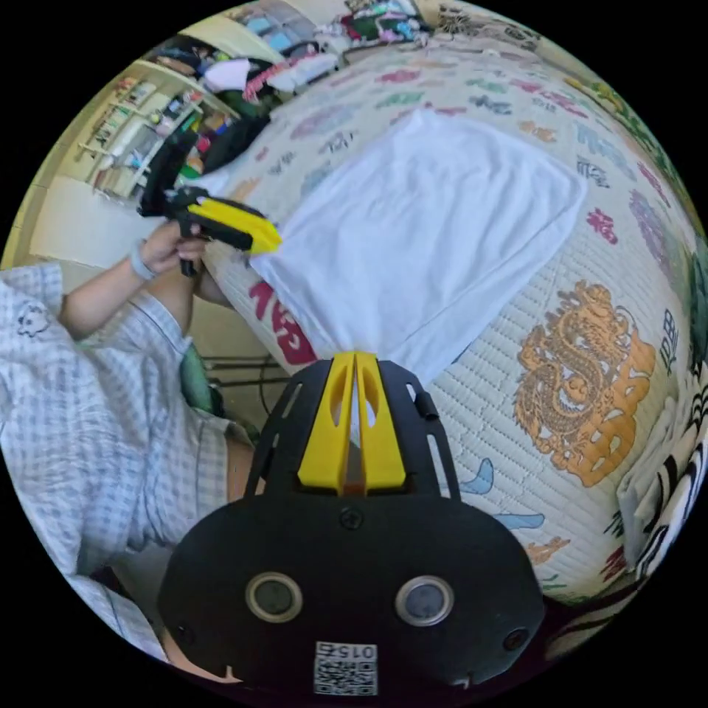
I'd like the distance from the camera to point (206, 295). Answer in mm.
About 448 millimetres
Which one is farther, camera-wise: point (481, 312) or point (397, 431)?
Point (481, 312)
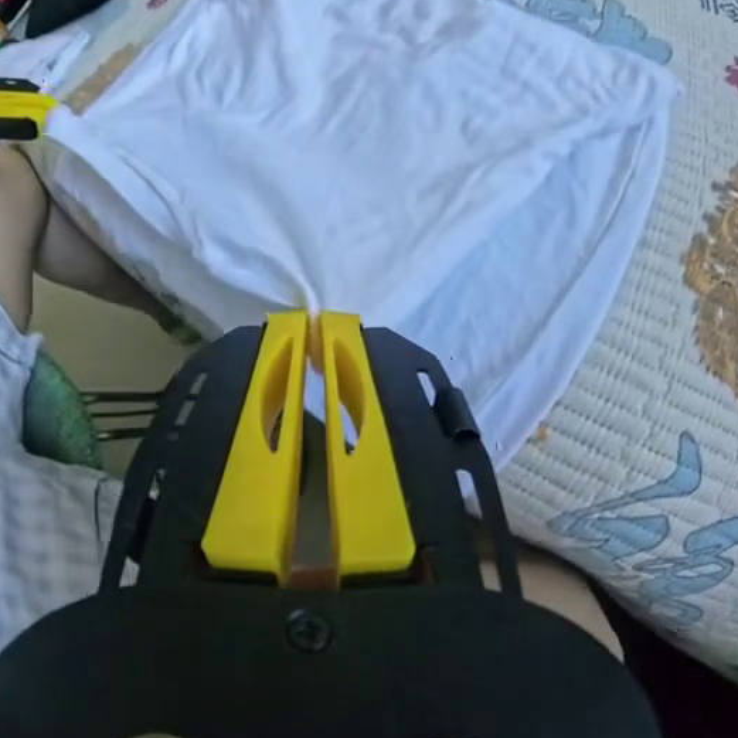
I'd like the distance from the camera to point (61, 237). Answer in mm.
About 379 millimetres
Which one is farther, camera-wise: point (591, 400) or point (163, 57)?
Point (163, 57)
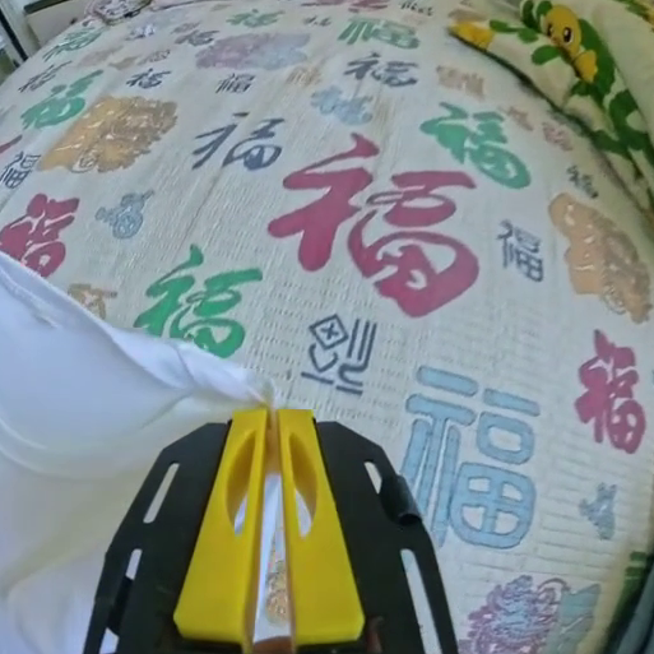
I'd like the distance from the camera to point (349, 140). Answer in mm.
About 368 millimetres
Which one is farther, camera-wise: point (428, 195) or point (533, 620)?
Point (428, 195)
